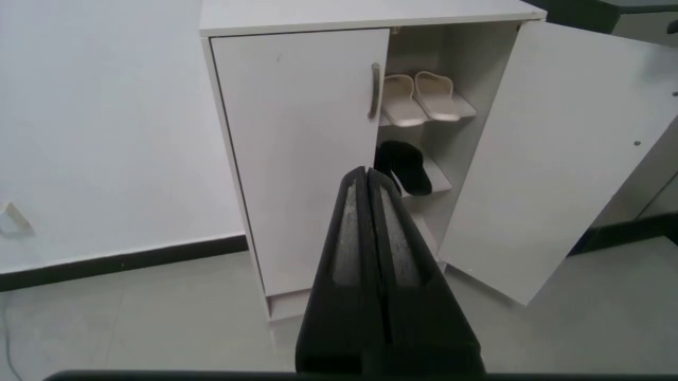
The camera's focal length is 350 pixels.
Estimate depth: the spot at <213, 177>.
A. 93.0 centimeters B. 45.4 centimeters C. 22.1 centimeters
A. 93.0 centimeters
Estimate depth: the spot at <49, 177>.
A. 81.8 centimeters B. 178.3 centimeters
A. 81.8 centimeters
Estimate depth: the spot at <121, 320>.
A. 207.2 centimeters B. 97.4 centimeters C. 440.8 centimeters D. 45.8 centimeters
B. 97.4 centimeters
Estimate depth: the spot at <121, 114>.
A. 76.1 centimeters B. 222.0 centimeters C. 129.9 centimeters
A. 76.1 centimeters
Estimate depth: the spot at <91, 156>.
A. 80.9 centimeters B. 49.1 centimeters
A. 80.9 centimeters
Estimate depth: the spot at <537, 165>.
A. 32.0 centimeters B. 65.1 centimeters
B. 65.1 centimeters
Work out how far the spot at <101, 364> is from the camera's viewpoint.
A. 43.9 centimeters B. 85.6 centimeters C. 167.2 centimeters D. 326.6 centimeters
B. 85.6 centimeters
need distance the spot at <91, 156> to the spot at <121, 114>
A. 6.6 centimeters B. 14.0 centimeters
B. 14.0 centimeters
